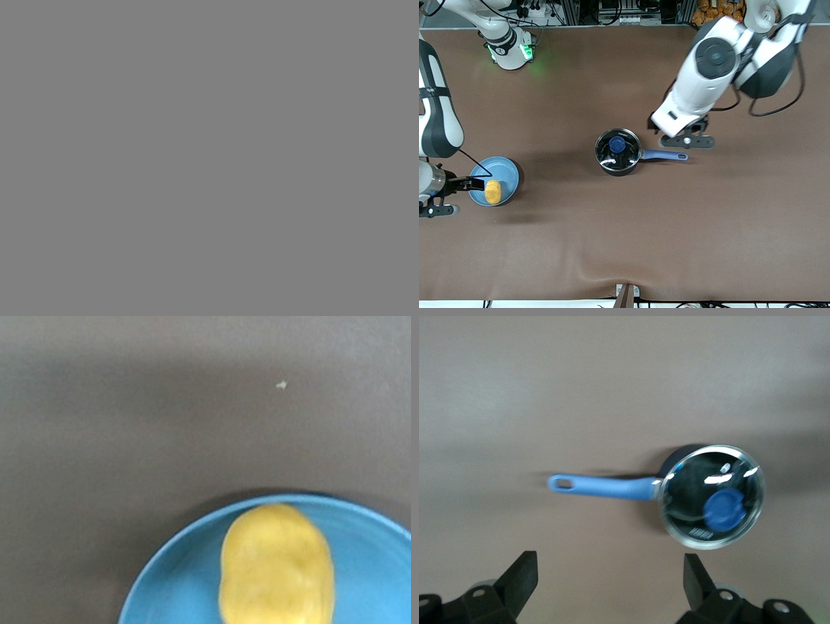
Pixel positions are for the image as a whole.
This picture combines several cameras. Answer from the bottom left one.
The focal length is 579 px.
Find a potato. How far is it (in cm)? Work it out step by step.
Position in the image: (277, 597)
Edges: (219, 597), (334, 597)
Size in pixels = 334 - 219 = 115 px
Real size ≈ 5.5 cm
Depth = focal length · real size / size in pixels = 579 · 5.5 / 115 = 27.7 cm
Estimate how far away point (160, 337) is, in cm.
30.2
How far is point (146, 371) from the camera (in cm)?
30.6
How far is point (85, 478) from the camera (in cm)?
31.9
